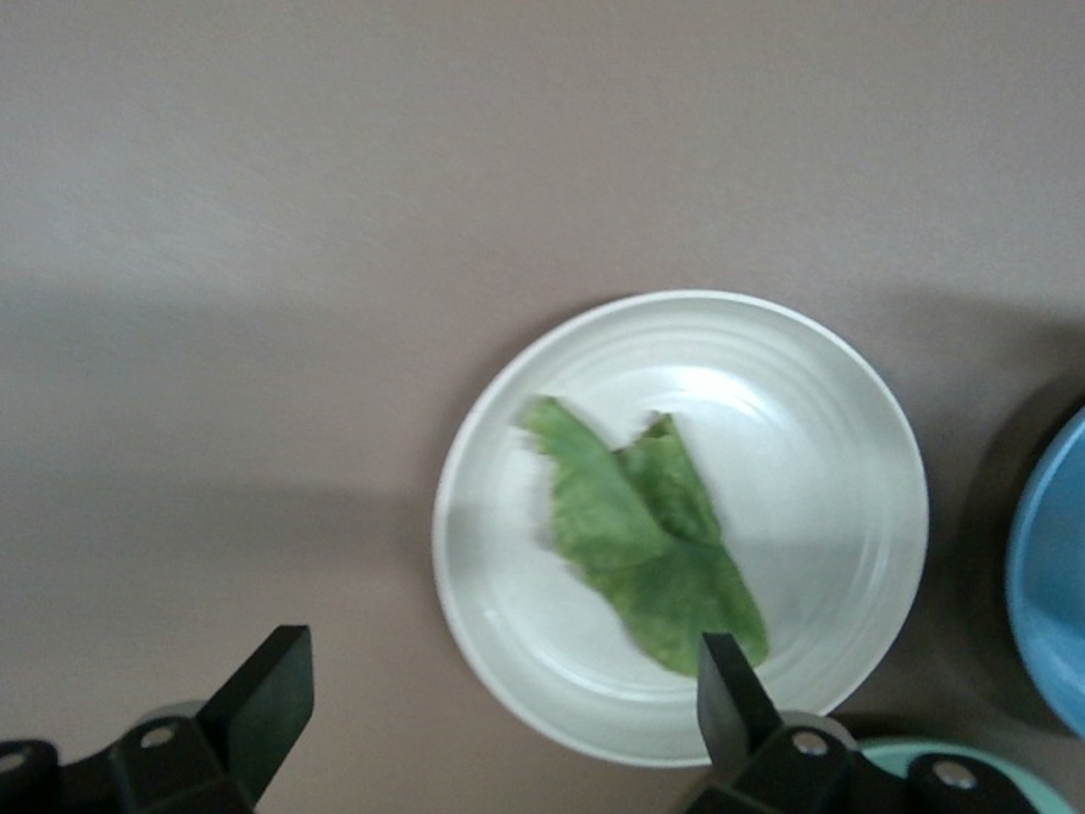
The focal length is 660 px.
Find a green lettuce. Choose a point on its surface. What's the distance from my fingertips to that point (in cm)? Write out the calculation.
Where the fingertips would meet: pixel (506, 662), depth ≈ 16.4 cm
Green lettuce: pixel (634, 524), depth ≈ 25.7 cm
Forward = object depth - fingertip depth = 25.7 - 16.4 = 9.3 cm
Right of the fingertips ≈ 4.4 cm
Down from the fingertips ≈ -1.9 cm
Total distance = √(forward² + right² + down²) = √(9.3² + 4.4² + (-1.9)²) = 10.5 cm
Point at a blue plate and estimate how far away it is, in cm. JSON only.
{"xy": [1045, 567], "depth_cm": 28.0}
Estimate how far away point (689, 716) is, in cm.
27.6
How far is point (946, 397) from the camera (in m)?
0.278
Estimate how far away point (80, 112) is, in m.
0.247
